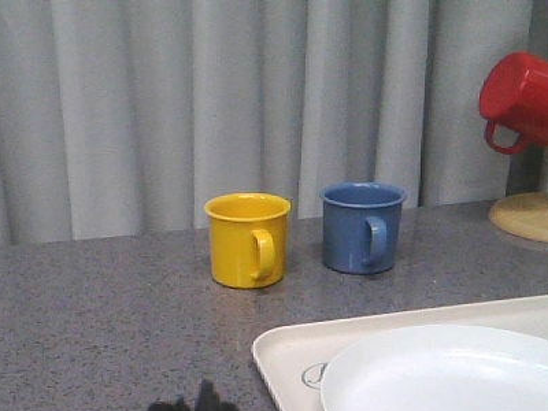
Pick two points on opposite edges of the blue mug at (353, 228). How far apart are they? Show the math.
Physical size ≈ 6.5 cm
Endpoints: (324, 228), (397, 228)
Size in the image = 397 − 324 = 73 px
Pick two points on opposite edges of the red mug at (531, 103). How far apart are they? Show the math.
Physical size ≈ 8.6 cm
Endpoints: (517, 151), (545, 61)
Size in the image = √((545 − 517)² + (151 − 61)²) = 94 px
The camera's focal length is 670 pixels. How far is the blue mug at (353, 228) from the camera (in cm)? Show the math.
Distance from the camera = focal length × physical size / size in the image = 670 × 6.5 / 73 = 59.7 cm
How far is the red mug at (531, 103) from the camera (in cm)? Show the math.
Distance from the camera = focal length × physical size / size in the image = 670 × 8.6 / 94 = 61.3 cm
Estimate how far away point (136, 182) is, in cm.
72.4
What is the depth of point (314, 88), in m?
0.71
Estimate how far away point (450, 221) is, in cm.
73.5
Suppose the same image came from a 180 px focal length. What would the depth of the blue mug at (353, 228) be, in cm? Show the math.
Distance from the camera = focal length × physical size / size in the image = 180 × 6.5 / 73 = 16.0 cm
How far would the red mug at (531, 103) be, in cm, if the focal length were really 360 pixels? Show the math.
Distance from the camera = focal length × physical size / size in the image = 360 × 8.6 / 94 = 32.9 cm
